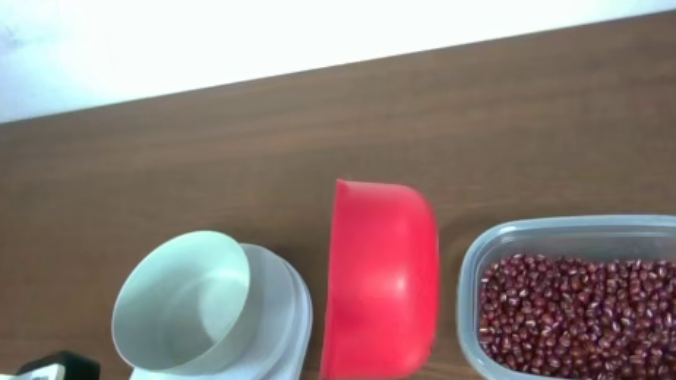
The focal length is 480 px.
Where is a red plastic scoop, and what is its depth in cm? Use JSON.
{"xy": [381, 326], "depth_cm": 9.6}
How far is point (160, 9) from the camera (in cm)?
59.1
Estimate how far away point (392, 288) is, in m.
0.096
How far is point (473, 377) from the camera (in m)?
0.345
